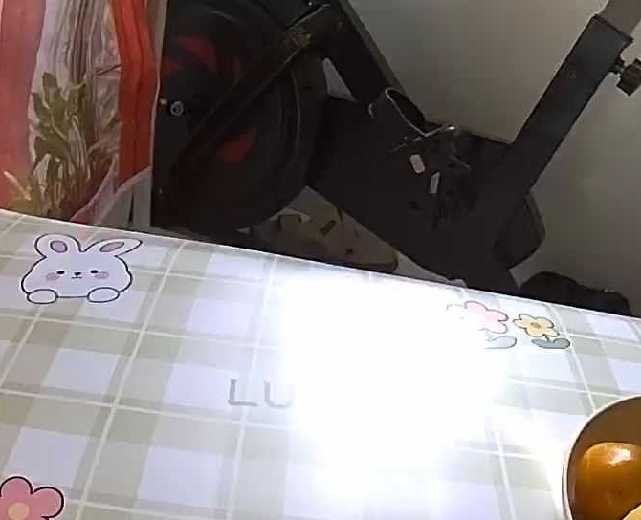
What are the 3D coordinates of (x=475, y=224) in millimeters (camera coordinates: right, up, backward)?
(229, 57, -1062)

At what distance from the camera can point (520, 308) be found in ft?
1.507

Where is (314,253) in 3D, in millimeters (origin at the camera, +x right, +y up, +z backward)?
(-12, 12, -1334)

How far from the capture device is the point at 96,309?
39.2 cm

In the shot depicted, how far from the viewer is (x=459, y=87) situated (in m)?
1.321

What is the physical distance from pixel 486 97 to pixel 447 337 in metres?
0.990

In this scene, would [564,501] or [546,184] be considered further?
[546,184]

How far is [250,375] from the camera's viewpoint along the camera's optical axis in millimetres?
361

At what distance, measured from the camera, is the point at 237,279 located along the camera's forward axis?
1.434 feet

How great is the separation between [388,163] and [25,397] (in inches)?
33.22

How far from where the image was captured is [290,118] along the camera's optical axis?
1134 mm

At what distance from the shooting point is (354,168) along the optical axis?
1.139m

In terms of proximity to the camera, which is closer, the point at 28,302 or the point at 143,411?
the point at 143,411

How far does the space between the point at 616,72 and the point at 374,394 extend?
0.713 meters

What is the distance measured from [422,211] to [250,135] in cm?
31.6

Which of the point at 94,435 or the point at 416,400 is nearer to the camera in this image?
the point at 94,435

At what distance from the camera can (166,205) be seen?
1.299m

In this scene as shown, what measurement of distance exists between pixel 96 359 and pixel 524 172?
775 mm

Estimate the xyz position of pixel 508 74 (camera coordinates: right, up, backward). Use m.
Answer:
(0.332, 0.356, -1.275)

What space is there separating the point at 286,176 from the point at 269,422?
2.894 feet

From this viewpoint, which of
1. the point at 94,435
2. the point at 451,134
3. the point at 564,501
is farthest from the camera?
the point at 451,134

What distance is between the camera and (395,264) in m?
1.323

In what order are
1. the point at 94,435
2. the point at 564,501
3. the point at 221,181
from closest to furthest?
the point at 564,501 → the point at 94,435 → the point at 221,181
